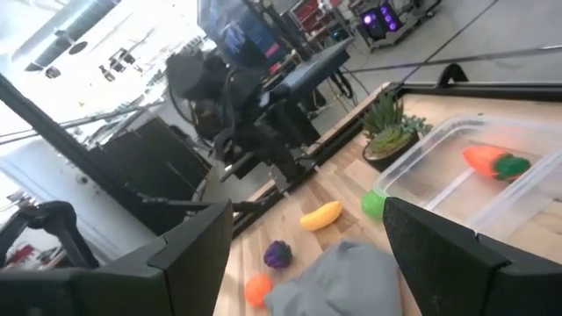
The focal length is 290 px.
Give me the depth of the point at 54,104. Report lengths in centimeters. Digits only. 360.3
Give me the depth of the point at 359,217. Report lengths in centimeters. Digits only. 49.9
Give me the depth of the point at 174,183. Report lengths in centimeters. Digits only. 446.4
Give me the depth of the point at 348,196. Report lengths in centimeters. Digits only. 57.2
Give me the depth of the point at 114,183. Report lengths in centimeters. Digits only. 69.1
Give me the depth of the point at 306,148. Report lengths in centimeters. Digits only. 90.4
